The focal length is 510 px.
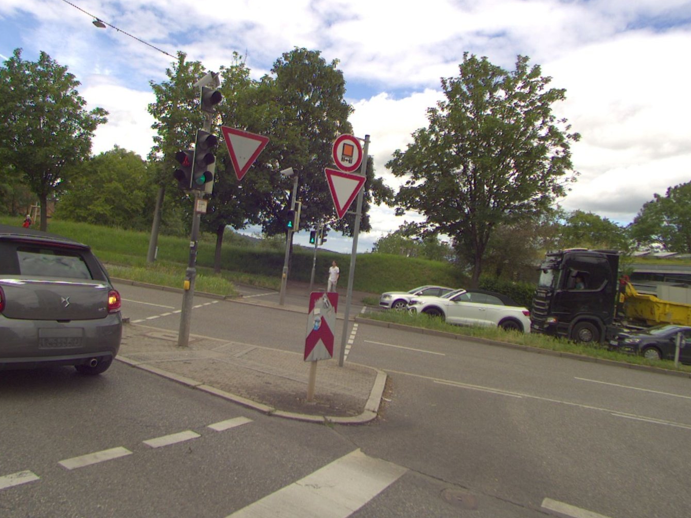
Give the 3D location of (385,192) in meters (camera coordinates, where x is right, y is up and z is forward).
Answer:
(2.37, 3.88, 31.21)

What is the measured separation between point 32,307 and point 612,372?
14273mm

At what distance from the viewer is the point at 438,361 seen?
452 inches

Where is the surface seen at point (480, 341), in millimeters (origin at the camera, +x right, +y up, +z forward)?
(3919, -2344, 15382)

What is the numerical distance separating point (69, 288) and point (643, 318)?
888 inches

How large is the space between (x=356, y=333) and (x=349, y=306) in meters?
9.12

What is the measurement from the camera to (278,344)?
1015cm

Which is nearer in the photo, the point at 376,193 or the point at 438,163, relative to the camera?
the point at 438,163

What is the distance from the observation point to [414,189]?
2350cm

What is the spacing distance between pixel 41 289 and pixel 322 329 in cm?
296

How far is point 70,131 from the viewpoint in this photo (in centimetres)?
2650

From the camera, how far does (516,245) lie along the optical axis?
98.6ft

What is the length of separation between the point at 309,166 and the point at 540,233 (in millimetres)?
14831

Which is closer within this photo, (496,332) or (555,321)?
(496,332)

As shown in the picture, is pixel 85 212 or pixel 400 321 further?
pixel 85 212

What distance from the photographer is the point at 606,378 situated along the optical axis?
43.2 feet

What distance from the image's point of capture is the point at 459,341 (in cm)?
1515

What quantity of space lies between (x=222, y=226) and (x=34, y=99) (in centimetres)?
1218

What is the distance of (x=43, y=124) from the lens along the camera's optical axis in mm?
25464

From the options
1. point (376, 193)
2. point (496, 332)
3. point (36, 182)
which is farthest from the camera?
point (376, 193)

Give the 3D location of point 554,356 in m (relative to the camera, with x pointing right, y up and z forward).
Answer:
(6.05, -2.72, 15.48)

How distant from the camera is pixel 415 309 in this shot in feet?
59.3

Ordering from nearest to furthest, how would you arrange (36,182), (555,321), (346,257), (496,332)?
(496,332)
(555,321)
(36,182)
(346,257)
